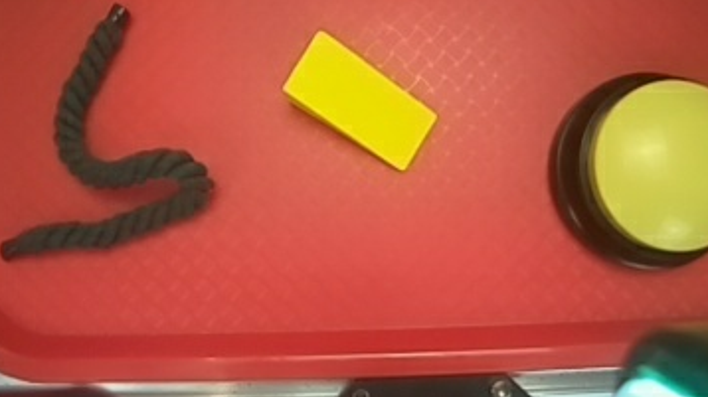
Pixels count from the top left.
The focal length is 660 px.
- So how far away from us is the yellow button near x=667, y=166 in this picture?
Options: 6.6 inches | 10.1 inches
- 10.1 inches
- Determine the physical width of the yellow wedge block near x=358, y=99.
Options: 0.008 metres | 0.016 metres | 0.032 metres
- 0.032 metres
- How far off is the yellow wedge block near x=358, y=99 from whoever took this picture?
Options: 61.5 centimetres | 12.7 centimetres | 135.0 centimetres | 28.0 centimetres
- 28.0 centimetres
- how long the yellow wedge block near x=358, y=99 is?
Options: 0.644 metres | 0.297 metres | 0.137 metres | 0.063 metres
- 0.063 metres
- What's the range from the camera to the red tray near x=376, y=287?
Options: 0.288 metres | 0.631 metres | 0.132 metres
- 0.288 metres
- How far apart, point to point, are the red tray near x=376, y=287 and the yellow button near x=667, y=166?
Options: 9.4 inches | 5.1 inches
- 5.1 inches
